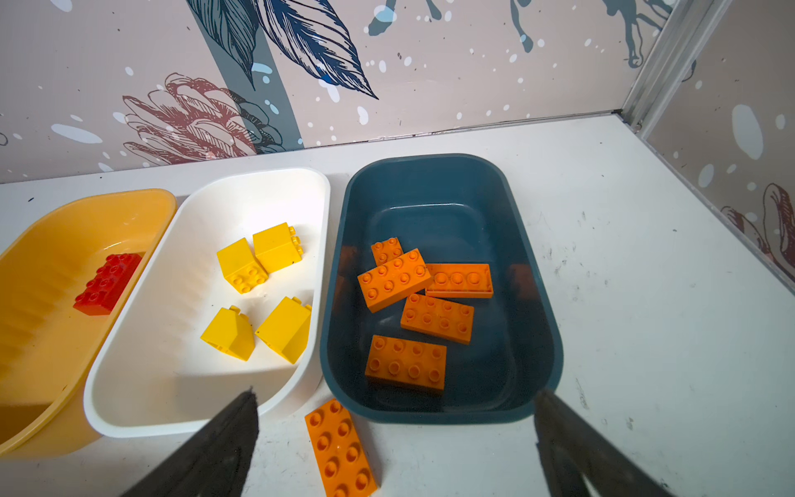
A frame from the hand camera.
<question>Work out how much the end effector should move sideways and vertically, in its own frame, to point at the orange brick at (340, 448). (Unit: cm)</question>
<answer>It's 4.0 cm left and 12.1 cm down.</answer>
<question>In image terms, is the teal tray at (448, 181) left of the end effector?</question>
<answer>no</answer>
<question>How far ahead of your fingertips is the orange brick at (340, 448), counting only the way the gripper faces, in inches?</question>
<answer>Something like 2.1 in.</answer>
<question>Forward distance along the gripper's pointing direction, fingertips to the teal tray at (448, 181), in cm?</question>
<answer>26.2 cm from the fingertips.</answer>
